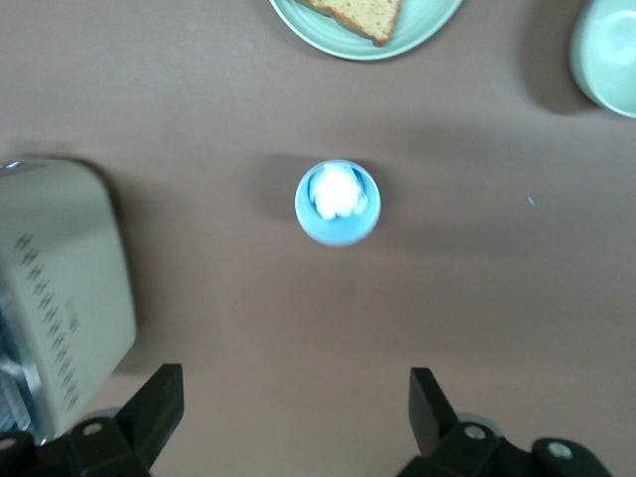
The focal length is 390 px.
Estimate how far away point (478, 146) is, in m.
0.41
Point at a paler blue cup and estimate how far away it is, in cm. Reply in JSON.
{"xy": [341, 231], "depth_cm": 39.1}
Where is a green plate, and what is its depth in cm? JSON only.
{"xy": [420, 19], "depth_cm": 35.7}
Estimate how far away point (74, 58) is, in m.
0.38
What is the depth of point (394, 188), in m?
0.43
